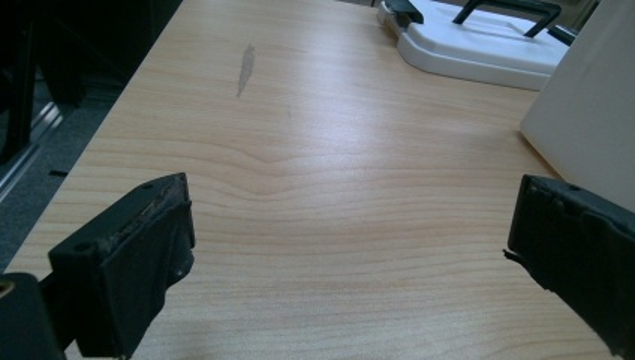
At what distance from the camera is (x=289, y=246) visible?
0.15 meters

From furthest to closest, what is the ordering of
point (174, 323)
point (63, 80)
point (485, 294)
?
point (63, 80) > point (485, 294) > point (174, 323)

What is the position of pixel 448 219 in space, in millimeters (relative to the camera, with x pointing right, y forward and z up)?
(73, 181, -22)

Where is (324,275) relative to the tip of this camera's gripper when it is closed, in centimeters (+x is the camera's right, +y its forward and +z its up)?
(-0.7, 2.8, -3.9)

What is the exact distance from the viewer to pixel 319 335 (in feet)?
0.40

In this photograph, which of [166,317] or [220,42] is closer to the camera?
[166,317]

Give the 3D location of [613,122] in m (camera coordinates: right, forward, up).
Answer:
(0.183, 0.199, 0.036)

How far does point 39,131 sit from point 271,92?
99.6cm

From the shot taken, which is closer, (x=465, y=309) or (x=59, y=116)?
(x=465, y=309)

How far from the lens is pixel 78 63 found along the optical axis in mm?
979

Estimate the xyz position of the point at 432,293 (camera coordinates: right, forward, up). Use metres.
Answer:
(0.051, 0.144, -0.050)

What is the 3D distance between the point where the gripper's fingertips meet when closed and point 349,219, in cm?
5.8

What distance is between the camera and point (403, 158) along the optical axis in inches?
8.46

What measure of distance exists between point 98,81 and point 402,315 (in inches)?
48.75

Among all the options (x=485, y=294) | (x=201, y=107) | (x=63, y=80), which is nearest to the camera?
(x=485, y=294)

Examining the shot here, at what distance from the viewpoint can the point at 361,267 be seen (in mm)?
146

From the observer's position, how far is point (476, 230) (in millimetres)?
179

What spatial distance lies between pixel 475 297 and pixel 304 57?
0.787 ft

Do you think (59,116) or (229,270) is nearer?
(229,270)

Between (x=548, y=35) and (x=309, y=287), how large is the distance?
47.0 centimetres

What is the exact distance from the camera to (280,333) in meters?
0.12

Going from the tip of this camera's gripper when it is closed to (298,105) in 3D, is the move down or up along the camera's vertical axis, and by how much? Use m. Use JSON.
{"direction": "up", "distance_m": 0.056}

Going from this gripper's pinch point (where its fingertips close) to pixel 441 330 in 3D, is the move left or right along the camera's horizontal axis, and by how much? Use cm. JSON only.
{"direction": "right", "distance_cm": 4.0}

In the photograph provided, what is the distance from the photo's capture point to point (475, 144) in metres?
0.24

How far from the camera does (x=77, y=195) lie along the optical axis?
0.473 ft

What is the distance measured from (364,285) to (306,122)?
0.12 m

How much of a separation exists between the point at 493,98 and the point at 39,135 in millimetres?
1104
